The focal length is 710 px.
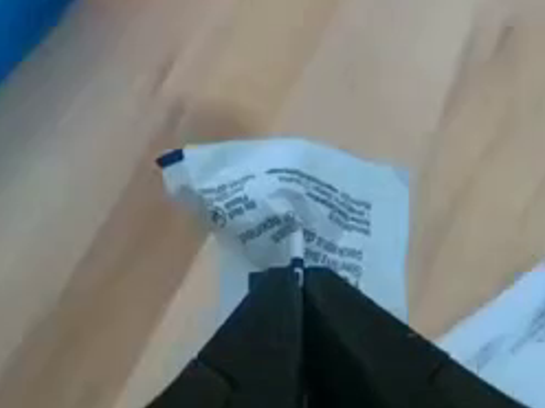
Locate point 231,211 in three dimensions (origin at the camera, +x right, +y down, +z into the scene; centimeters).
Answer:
(-0.7, 0.1, 11.9)

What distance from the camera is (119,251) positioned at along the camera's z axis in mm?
178

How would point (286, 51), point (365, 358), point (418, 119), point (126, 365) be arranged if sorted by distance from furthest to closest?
point (286, 51) > point (418, 119) > point (126, 365) > point (365, 358)

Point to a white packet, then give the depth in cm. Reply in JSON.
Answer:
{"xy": [291, 209], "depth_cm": 11.8}

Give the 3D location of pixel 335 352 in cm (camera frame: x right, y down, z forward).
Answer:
(0.7, 1.7, 8.3)

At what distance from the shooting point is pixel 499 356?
15.6 cm

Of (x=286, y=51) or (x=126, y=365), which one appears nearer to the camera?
(x=126, y=365)

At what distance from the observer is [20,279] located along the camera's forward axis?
0.565 ft

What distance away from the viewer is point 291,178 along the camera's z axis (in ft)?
0.397

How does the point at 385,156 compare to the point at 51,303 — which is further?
the point at 385,156

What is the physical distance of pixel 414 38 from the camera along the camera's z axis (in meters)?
0.227

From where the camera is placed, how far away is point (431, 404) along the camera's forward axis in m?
0.066

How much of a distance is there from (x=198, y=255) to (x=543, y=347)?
3.20 inches

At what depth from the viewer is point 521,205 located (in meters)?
0.184

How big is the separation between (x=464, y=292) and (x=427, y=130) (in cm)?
5.3

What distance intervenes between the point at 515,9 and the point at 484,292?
11.1 centimetres

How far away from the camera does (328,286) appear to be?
0.099m

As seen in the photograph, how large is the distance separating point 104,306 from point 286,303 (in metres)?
0.087
